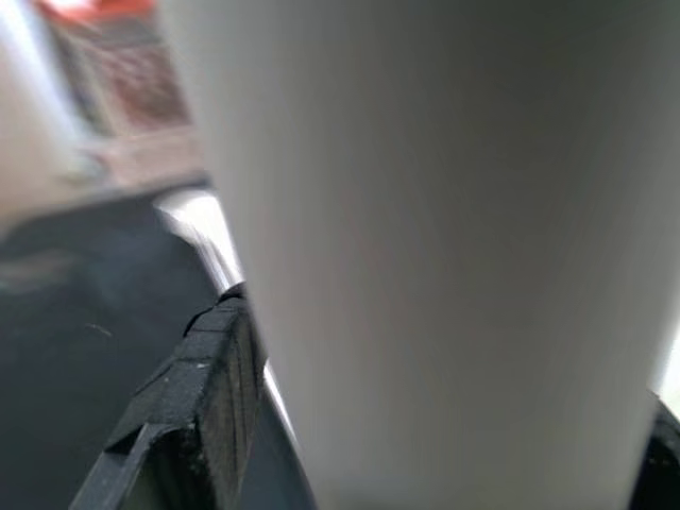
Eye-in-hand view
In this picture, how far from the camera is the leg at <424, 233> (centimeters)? 4.9 cm.
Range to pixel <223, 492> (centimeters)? 6.5 cm.
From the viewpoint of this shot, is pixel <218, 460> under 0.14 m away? Yes.
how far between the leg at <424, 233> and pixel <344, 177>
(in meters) 0.011 m.
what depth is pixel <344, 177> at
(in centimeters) 4.9 cm.
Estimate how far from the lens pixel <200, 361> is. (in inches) 2.7 in.
